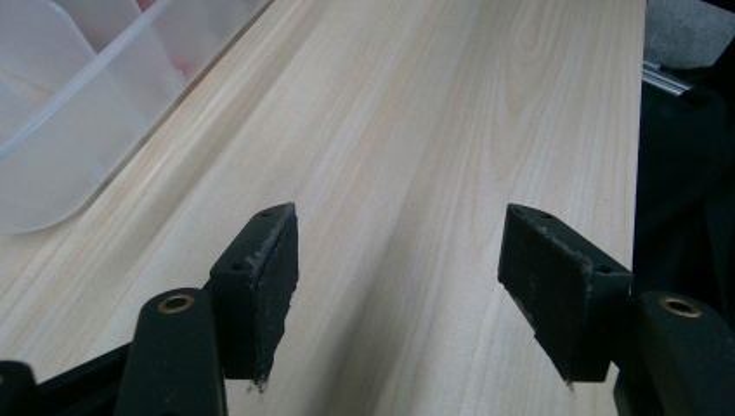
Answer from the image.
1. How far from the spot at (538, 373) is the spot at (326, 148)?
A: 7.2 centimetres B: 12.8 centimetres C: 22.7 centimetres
B
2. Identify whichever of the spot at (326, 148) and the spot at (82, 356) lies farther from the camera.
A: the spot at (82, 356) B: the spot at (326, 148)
B
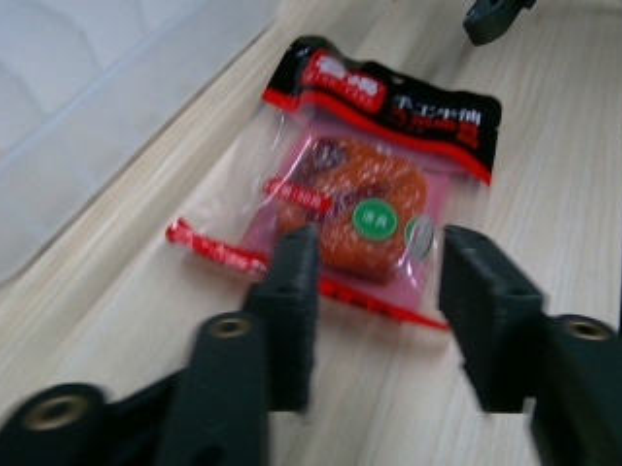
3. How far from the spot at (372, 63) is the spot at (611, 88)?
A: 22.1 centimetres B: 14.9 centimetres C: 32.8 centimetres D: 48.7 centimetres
B
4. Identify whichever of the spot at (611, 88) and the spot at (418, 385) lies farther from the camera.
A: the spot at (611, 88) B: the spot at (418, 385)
A
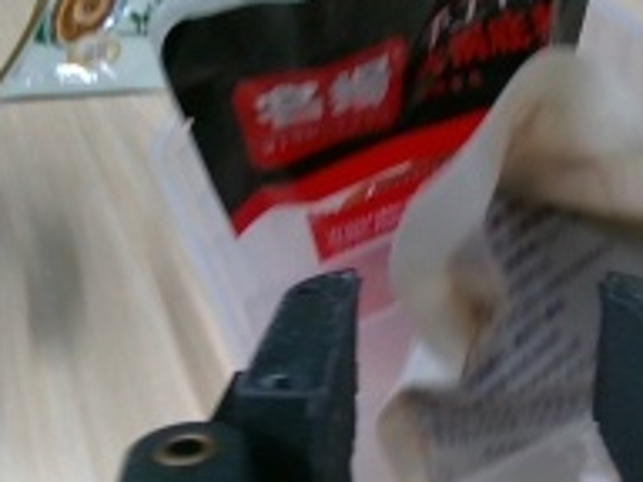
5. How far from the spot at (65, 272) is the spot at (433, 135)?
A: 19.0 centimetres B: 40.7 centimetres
A
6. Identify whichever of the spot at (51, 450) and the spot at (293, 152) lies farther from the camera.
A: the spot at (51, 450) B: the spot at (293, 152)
A
